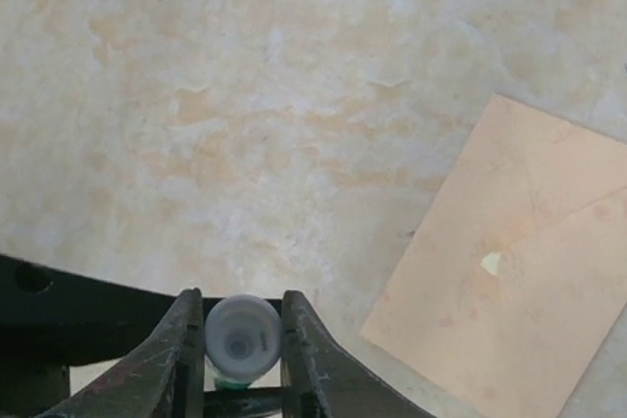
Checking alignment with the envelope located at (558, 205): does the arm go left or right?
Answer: Right.
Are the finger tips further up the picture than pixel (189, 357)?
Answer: Yes.
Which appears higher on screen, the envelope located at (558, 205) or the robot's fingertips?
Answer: The envelope located at (558, 205).
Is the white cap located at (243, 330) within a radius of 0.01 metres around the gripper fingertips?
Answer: No.
